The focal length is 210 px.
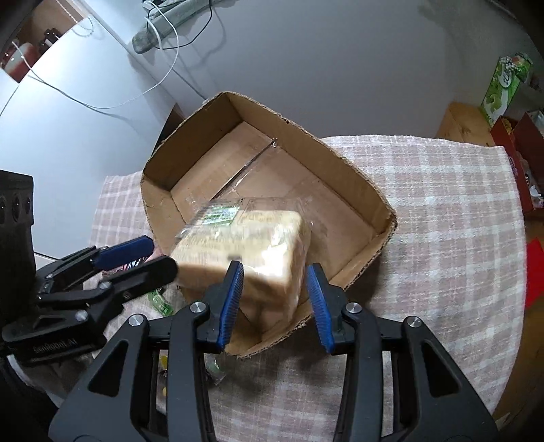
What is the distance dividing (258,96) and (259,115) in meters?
0.47

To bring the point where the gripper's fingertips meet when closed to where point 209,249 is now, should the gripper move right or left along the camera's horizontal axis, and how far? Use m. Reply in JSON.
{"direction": "left", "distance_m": 0.047}

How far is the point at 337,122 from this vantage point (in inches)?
26.57

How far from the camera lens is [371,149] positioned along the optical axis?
0.698ft

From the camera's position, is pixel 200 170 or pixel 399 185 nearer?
pixel 399 185

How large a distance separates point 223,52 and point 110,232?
539mm

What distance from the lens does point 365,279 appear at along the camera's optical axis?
0.18 m

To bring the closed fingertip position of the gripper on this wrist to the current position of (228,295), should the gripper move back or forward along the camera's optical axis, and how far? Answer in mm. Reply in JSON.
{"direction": "back", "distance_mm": 43}

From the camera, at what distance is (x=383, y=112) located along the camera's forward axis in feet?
1.88

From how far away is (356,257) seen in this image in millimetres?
175

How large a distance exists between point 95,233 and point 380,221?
1.755 ft

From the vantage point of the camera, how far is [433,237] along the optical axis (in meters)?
0.16

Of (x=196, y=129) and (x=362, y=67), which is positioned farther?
(x=362, y=67)

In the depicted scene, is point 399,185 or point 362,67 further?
point 362,67

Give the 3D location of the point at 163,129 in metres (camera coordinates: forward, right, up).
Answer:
(0.687, -0.426, 0.335)

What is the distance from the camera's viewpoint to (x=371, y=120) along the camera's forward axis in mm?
622

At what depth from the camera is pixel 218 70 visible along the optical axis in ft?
1.67

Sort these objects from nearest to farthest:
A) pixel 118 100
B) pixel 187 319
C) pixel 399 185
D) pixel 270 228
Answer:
1. pixel 187 319
2. pixel 270 228
3. pixel 399 185
4. pixel 118 100

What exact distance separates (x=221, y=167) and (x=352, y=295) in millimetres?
216

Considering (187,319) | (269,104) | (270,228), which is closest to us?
(187,319)

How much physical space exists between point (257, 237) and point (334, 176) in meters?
0.10

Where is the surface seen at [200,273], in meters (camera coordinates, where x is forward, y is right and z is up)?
(0.141, -0.052, -0.042)

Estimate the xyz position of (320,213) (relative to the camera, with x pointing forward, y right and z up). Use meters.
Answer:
(0.205, 0.047, 0.002)

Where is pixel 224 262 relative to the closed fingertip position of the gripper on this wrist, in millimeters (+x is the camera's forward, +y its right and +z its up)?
(6, -33, 5)

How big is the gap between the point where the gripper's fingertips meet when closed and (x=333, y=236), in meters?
0.09

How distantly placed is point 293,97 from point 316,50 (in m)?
0.20

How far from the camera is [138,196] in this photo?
32.2 centimetres
